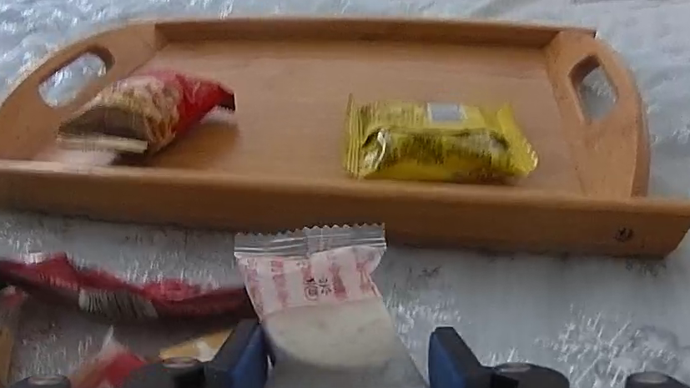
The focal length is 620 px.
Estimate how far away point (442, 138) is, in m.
0.28
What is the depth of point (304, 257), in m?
0.16
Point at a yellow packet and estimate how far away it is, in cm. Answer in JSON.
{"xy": [419, 142], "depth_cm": 28.2}
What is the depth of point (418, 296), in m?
0.23
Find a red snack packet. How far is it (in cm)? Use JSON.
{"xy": [145, 108], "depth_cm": 29.7}
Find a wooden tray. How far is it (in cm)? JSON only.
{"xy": [247, 153], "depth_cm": 32.3}
